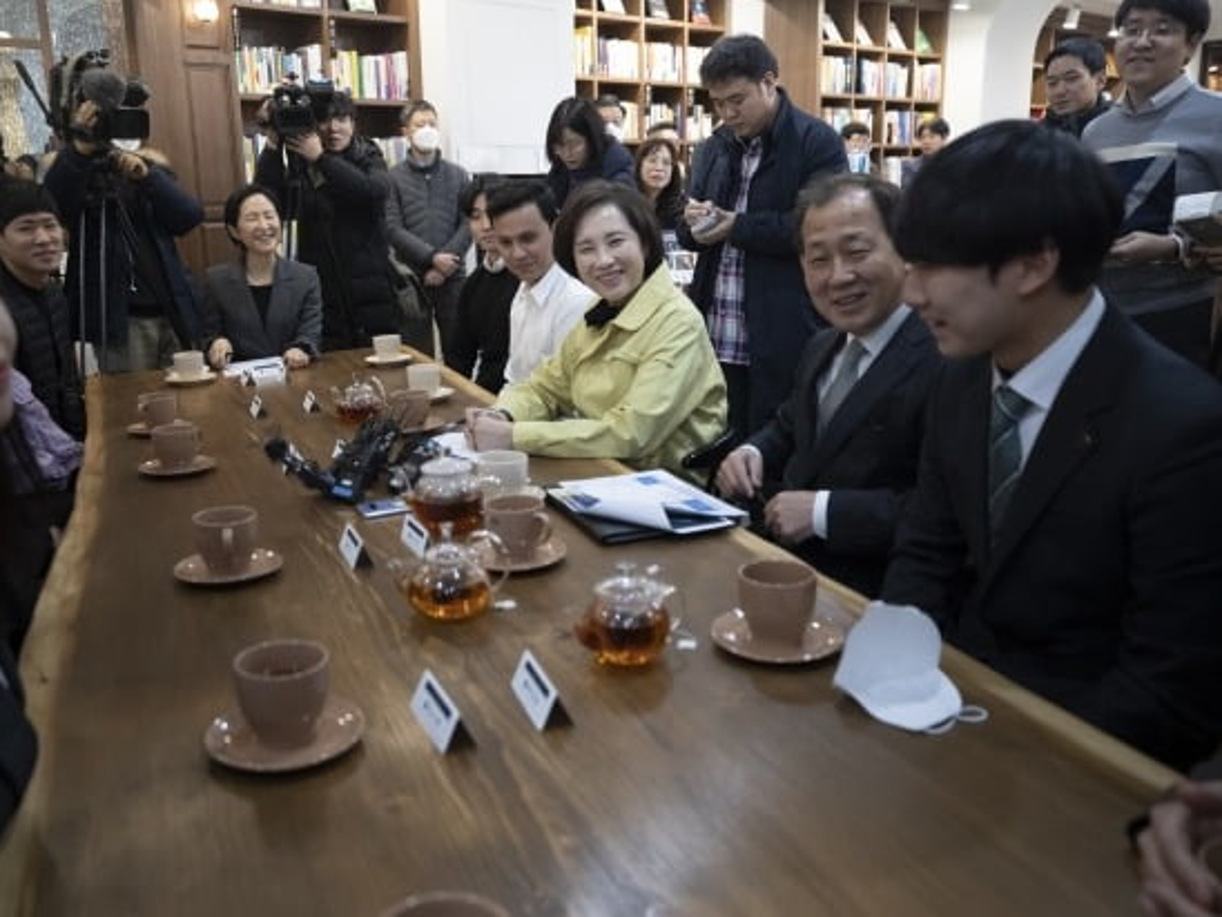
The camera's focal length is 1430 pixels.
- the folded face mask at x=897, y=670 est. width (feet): 0.3
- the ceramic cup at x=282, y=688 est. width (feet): 0.3
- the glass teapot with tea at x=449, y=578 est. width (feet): 0.4
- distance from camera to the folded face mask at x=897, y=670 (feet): 4.7
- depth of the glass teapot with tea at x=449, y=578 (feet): 5.4
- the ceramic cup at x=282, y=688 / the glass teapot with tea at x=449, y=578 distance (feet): 1.2
